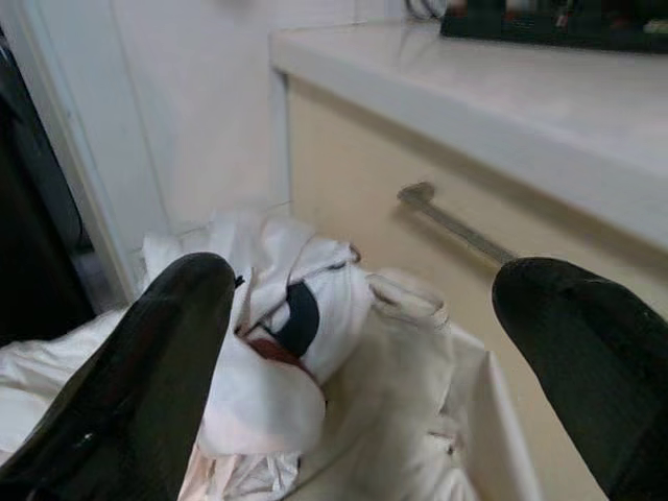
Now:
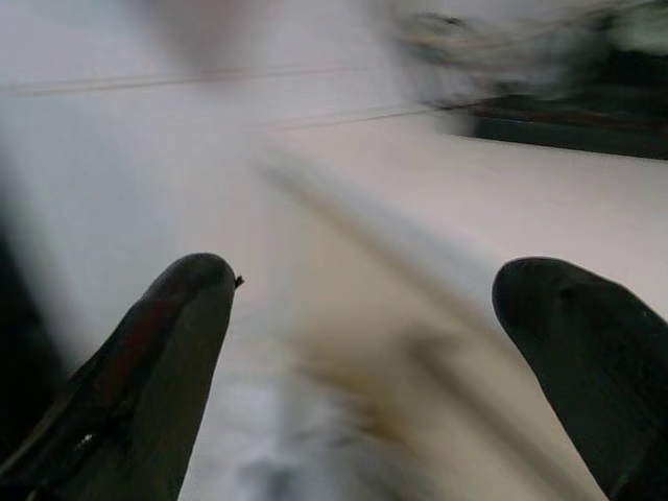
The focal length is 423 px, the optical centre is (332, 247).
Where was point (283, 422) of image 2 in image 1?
[234, 239]
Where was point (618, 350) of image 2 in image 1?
on the gripper
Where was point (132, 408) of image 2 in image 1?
on the gripper
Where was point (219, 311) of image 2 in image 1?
on the gripper
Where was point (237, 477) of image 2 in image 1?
hidden
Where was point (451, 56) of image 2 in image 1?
out of view
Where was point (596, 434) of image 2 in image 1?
on the gripper
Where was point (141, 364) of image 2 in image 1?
on the gripper
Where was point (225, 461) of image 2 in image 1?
hidden
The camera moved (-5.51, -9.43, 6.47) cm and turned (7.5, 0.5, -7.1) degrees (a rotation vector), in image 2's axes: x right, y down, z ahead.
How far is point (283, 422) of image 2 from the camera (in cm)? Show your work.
Same point in image 1: (234, 239)
Lens distortion: small
Without the rotation = (234, 239) rotated by (-7.5, -0.5, 7.1) degrees = (228, 282)
Disparity in y = 282 - 422 = -140 px
Pixels from centre = 282 - 247 = 35 px
Depth = (focal length * move down - pixels from centre * move ahead) / disparity = (423 * (-9.43) - 35 * 6.47) / (-140) = (-3988.89 - 226.45) / (-140) = -4215.34 / (-140) = 30.1 cm
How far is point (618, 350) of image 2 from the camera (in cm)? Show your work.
Same point in image 1: it moves with the camera, so can't triangulate
Estimated depth ~ 6.5 cm
